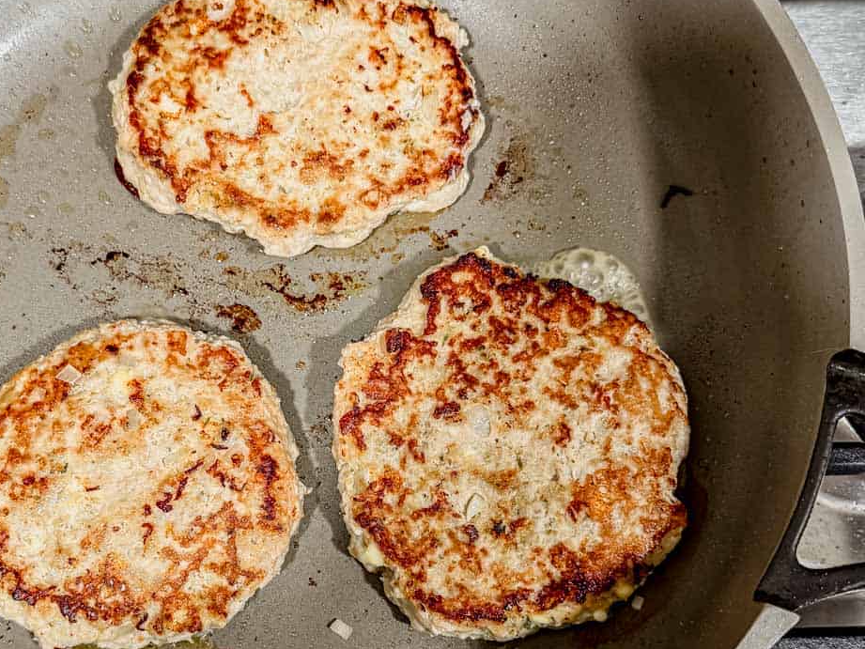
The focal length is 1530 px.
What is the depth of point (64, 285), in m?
0.479
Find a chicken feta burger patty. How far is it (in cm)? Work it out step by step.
Location: (508, 450)
Edge pixels: (478, 252), (534, 630)
Size in the image = √((534 - 478)² + (630 - 252)²) = 382 px
Real size ≈ 11.3 cm
Depth = focal length × real size / size in the image = 1530 × 11.3 / 382 = 45.3 cm
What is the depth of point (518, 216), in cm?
48.1
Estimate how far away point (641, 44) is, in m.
0.470
